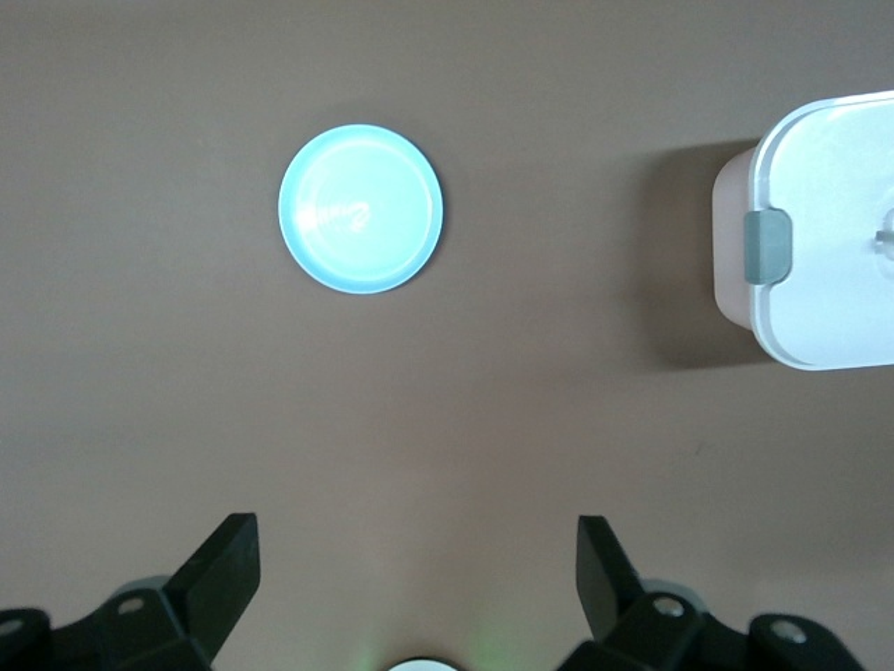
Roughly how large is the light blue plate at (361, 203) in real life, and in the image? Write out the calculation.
Real size ≈ 18.5 cm
Opposite edges: (361, 125), (361, 292)
Size in pixels = 292 − 125 = 167 px
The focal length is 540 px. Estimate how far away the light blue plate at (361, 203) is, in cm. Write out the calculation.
Distance from the camera = focal length × real size ÷ size in pixels = 540 × 18.5 ÷ 167 = 59.8 cm
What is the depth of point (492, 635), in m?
0.71
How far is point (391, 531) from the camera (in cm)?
69.1
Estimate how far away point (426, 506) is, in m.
0.69
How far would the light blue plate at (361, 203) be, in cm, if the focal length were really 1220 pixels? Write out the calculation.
Distance from the camera = focal length × real size ÷ size in pixels = 1220 × 18.5 ÷ 167 = 135.1 cm
